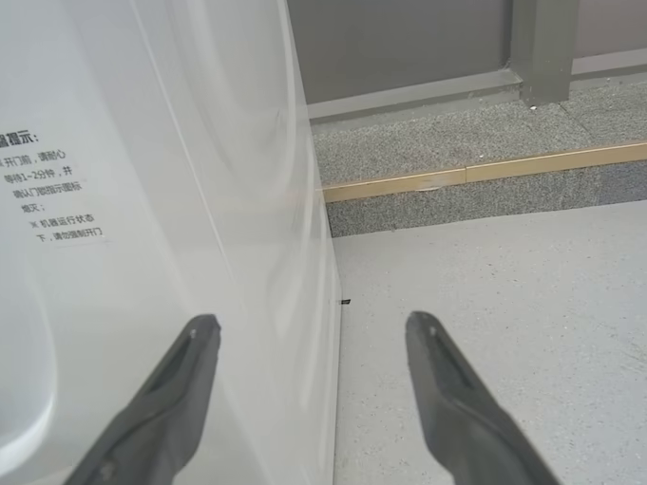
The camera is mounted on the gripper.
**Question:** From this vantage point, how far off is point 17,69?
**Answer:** 15.6 cm.

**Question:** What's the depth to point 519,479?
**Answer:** 6.6 cm.

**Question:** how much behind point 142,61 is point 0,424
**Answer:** 11.9 cm.

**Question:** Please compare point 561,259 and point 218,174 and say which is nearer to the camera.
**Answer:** Point 218,174.

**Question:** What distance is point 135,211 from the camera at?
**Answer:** 18.7 cm.

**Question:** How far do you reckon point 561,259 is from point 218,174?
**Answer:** 68.5 cm.

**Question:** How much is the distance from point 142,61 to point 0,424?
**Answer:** 27.5 cm.

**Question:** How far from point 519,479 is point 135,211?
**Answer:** 16.6 cm.

